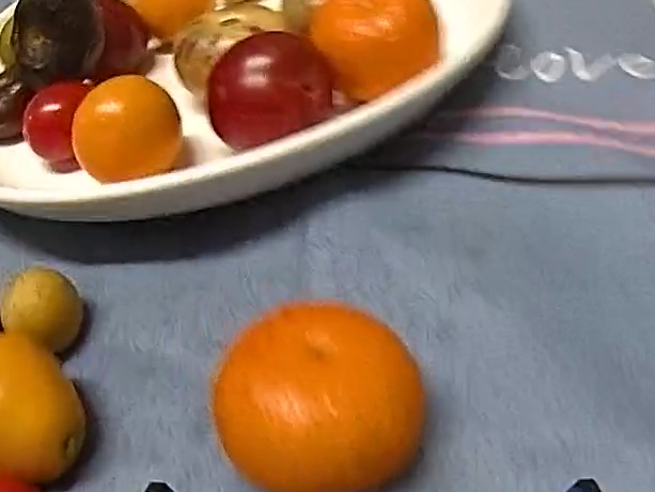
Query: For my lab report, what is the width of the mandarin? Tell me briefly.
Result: About 4.2cm.
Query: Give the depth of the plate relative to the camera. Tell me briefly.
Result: Approximately 22.3cm.
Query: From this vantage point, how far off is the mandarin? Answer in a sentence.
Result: I'd say 12.3cm.
